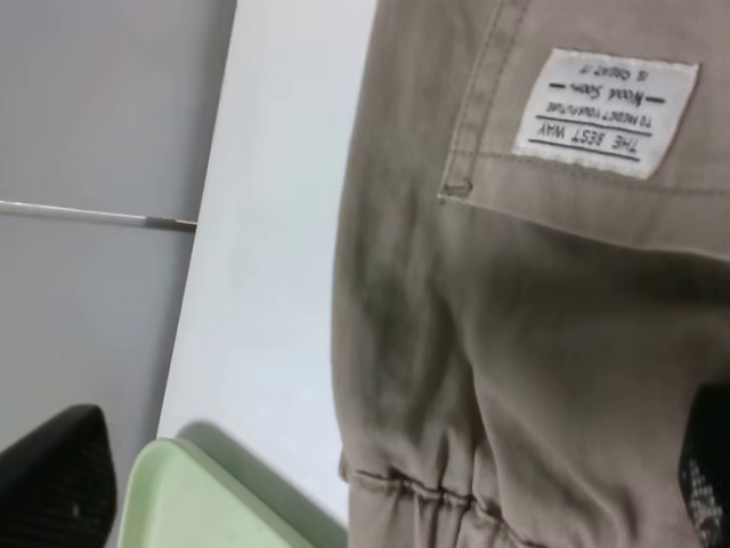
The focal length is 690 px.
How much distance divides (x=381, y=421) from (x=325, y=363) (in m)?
0.060

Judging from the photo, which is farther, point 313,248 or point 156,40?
point 156,40

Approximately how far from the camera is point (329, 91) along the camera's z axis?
0.810 feet

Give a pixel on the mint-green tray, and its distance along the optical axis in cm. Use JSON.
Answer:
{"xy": [194, 502], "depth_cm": 29.3}

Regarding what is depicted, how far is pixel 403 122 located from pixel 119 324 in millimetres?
205

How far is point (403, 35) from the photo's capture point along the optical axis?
194mm

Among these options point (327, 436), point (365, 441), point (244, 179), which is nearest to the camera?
point (365, 441)

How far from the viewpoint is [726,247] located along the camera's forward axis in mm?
133

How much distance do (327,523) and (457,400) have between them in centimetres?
9.0

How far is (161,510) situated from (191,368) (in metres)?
0.067

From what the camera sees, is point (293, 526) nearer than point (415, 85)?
No

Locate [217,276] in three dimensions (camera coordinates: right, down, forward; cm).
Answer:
(-6.2, 0.3, 29.4)

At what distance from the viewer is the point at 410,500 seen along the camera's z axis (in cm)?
18.3

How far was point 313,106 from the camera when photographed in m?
0.253

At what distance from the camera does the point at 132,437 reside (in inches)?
13.72

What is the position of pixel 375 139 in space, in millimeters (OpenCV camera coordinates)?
(4, -37, 200)

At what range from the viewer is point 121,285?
33.6 centimetres

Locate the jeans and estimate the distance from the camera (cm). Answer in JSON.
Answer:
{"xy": [514, 341], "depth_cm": 16.0}

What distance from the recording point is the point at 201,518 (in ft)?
0.948
